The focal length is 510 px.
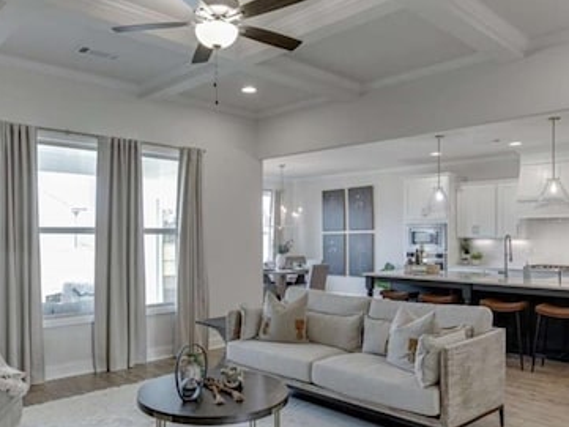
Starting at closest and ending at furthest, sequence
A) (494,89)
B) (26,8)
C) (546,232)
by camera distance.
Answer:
(26,8)
(494,89)
(546,232)

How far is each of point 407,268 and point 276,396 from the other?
493cm

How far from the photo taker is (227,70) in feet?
16.0

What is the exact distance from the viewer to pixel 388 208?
10.4m

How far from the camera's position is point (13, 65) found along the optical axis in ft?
15.8

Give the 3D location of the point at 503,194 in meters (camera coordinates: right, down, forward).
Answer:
(3.61, -0.30, 8.81)

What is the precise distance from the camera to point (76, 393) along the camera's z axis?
4530mm

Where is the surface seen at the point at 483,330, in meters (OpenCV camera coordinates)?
(1.47, 0.87, 3.89)

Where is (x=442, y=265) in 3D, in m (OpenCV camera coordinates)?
(2.78, 0.94, 9.32)

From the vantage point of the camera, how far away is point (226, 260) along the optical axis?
22.0 feet

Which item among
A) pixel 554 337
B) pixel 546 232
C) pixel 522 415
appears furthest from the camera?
pixel 546 232

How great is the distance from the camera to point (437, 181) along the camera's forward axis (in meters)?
9.34

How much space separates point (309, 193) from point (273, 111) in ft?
16.7

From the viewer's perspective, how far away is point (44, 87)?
5.12m

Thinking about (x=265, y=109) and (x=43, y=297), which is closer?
(x=43, y=297)

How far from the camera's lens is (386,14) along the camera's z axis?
403 centimetres

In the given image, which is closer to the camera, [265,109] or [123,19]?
[123,19]

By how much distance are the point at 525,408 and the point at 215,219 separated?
3992 millimetres

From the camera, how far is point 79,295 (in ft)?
17.8

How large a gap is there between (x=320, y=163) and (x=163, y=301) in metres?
4.38

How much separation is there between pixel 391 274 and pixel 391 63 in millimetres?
2989

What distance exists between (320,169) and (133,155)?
5.26 meters
